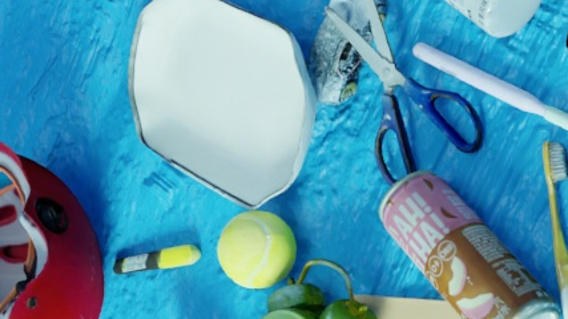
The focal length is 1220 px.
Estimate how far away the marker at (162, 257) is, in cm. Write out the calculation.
Opposite edges: (113, 267), (201, 252)
True size across the line of sight ≈ 8.4 cm
Size in pixels = √((201 − 113)² + (267 − 252)²) = 89 px
Depth = focal length × true size / size in pixels = 1220 × 8.4 / 89 = 115.1 cm
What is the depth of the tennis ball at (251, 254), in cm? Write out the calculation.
Opposite edges: (216, 249), (296, 249)
True size across the line of sight ≈ 6.7 cm
Size in pixels = 296 − 216 = 80 px
Depth = focal length × true size / size in pixels = 1220 × 6.7 / 80 = 102.2 cm
